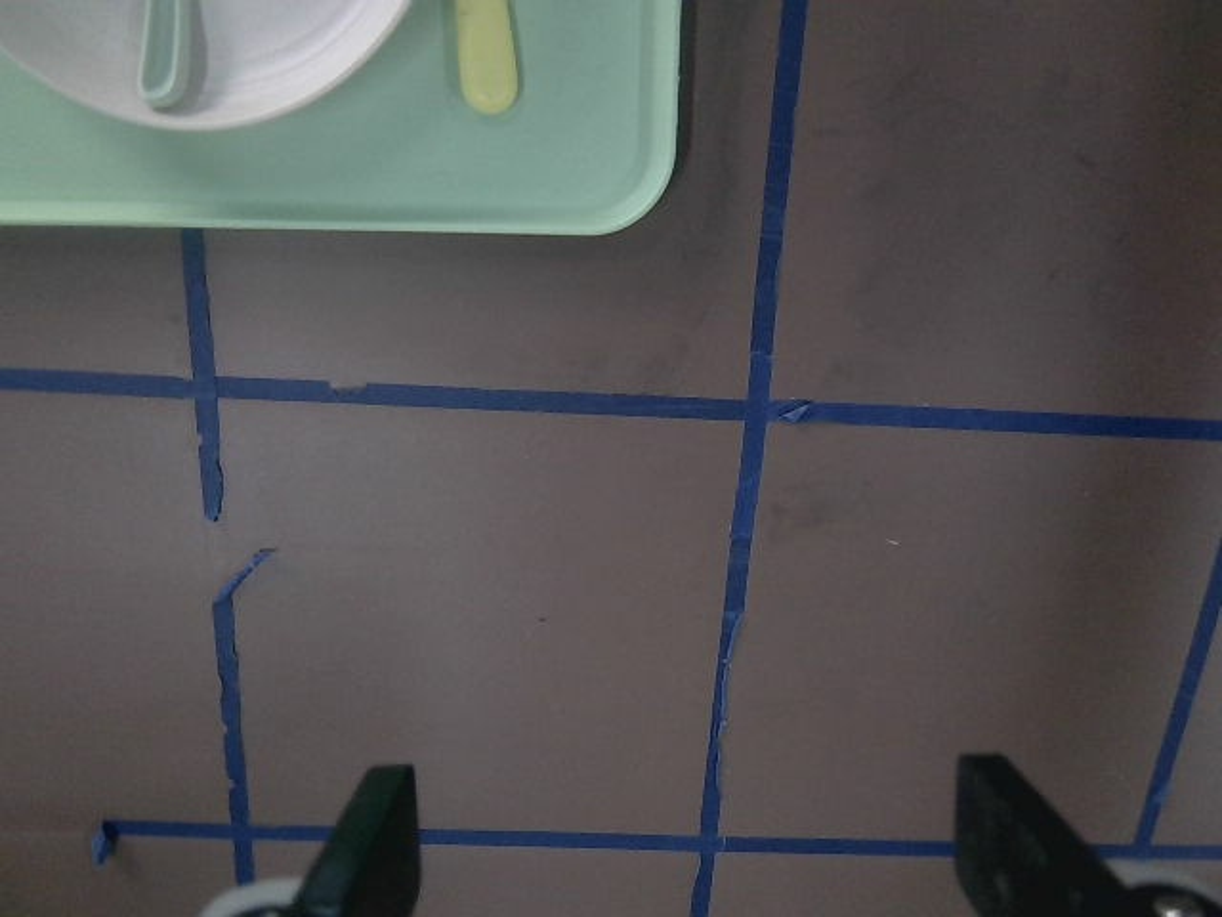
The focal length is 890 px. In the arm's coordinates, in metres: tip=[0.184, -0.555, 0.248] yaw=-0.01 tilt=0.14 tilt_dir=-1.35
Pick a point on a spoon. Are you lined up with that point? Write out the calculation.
Spoon: pixel (159, 48)
Where the gripper would land: (627, 461)
Gap right in the picture ≈ -0.180 m
Gap up in the picture ≈ 0.175 m
Picture right, in the arm's axes = (cos(yaw), sin(yaw)) = (cos(-0.01), sin(-0.01)) = (1.000, -0.010)
Picture up, in the arm's axes = (-sin(yaw), cos(yaw)) = (0.010, 1.000)
Move = gap right · picture right + gap up · picture up = -0.180 · (1.000, -0.010) + 0.175 · (0.010, 1.000) = (-0.178, 0.177) m
New position = tip + move = (0.184, -0.555) + (-0.178, 0.177) = (0.006, -0.378) m
Length of the move = √((-0.178)² + 0.177²) = 0.251 m
Lined up (within 0.02 m)? 0.251 ≥ 0.02, so no
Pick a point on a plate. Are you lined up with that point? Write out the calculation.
Plate: pixel (264, 56)
Where the gripper would land: (627, 461)
Gap right in the picture ≈ -0.138 m
Gap up in the picture ≈ 0.171 m
Picture right, in the arm's axes = (cos(yaw), sin(yaw)) = (cos(-0.01), sin(-0.01)) = (1.000, -0.010)
Picture up, in the arm's axes = (-sin(yaw), cos(yaw)) = (0.010, 1.000)
Move = gap right · picture right + gap up · picture up = -0.138 · (1.000, -0.010) + 0.171 · (0.010, 1.000) = (-0.136, 0.172) m
New position = tip + move = (0.184, -0.555) + (-0.136, 0.172) = (0.048, -0.383) m
Length of the move = √((-0.136)² + 0.172²) = 0.219 m
Lined up (within 0.02 m)? 0.219 ≥ 0.02, so no
